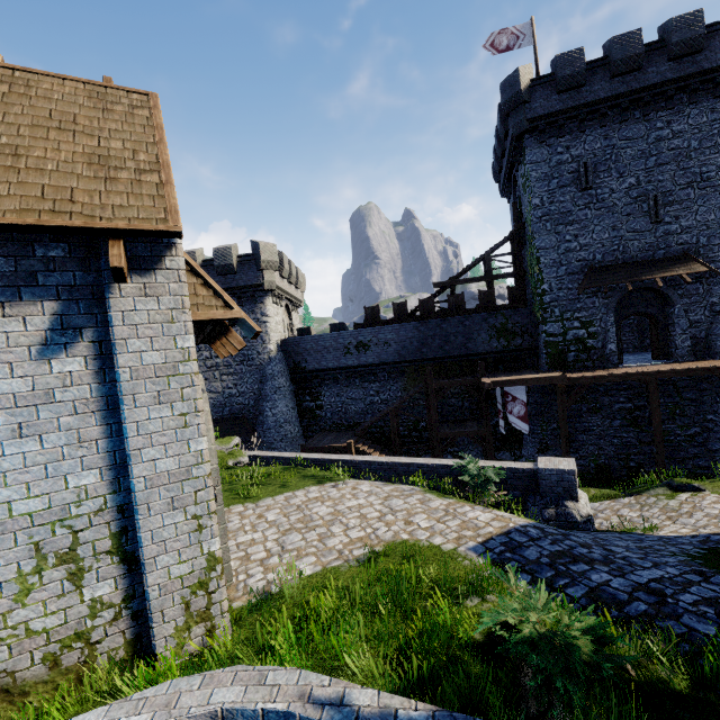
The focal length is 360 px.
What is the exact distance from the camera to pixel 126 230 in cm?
454

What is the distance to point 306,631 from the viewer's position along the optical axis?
532 centimetres

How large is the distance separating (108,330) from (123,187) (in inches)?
77.9

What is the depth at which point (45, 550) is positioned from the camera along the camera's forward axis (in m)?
4.54

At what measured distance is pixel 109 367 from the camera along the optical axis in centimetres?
490

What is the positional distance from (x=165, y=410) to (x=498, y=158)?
3080 centimetres

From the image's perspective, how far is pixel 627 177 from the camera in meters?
19.5

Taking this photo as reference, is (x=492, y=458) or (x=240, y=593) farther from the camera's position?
(x=492, y=458)

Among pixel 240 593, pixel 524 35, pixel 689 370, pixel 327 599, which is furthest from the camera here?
pixel 524 35

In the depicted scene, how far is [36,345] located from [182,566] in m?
3.50

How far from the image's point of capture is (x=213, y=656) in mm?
4859

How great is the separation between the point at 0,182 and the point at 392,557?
8.22 m

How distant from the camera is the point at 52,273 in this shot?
464cm

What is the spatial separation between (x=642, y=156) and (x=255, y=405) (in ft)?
89.9

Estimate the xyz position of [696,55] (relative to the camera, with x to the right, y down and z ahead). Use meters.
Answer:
(16.77, -15.15, 17.92)

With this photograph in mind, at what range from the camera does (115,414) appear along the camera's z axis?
193 inches

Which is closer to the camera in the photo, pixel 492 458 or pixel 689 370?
pixel 689 370

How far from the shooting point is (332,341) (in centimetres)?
2623

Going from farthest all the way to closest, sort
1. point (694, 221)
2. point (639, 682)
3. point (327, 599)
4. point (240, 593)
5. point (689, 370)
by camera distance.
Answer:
point (694, 221) → point (689, 370) → point (240, 593) → point (327, 599) → point (639, 682)

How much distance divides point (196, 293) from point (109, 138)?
260 cm

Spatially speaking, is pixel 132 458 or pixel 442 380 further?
pixel 442 380

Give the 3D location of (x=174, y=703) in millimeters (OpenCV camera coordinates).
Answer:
(-1918, 3561, 3730)

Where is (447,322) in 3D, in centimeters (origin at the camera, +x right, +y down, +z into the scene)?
(591, -256, 2441)
